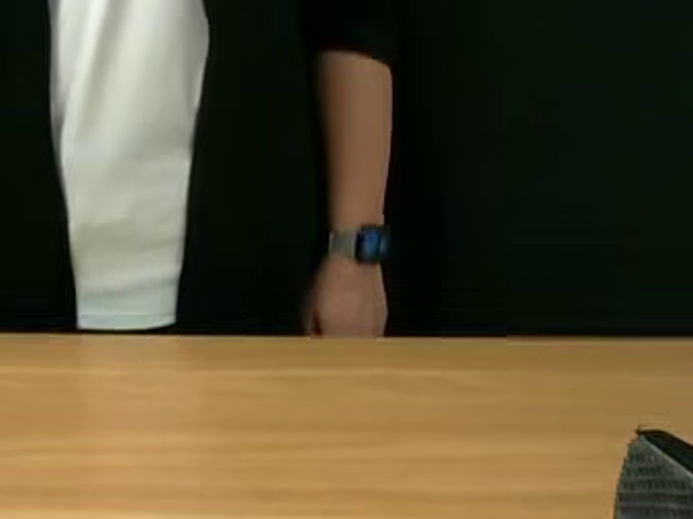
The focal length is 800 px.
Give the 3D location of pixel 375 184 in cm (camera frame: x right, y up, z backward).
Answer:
(2.5, 7.0, -74.4)

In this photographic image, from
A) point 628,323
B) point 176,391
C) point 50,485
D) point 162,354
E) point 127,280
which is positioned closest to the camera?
point 50,485

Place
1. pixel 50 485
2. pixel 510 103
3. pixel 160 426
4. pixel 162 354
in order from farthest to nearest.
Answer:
pixel 510 103, pixel 162 354, pixel 160 426, pixel 50 485

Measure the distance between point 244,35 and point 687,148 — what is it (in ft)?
1.702

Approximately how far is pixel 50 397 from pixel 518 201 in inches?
21.19

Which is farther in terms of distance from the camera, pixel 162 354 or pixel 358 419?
pixel 162 354

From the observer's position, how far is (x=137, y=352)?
0.668 meters

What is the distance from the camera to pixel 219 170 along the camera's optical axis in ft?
2.259

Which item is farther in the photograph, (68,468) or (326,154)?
(326,154)

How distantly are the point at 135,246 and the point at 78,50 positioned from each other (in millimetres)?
183

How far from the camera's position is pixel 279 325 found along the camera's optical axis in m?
0.757

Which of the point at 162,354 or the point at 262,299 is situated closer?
the point at 162,354

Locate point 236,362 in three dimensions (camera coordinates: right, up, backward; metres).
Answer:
(-0.092, -0.085, -0.660)

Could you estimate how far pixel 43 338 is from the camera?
686 millimetres

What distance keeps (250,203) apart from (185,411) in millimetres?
203

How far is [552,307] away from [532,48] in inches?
11.72

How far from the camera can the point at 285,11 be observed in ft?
2.194

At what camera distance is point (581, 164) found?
0.892m

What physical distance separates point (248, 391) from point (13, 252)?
0.262 meters

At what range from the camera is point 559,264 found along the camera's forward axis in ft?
3.059

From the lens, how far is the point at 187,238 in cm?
70.9

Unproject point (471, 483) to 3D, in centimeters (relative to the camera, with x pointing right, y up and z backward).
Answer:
(7.6, -14.0, -53.2)

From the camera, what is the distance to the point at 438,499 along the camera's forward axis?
51.5 cm
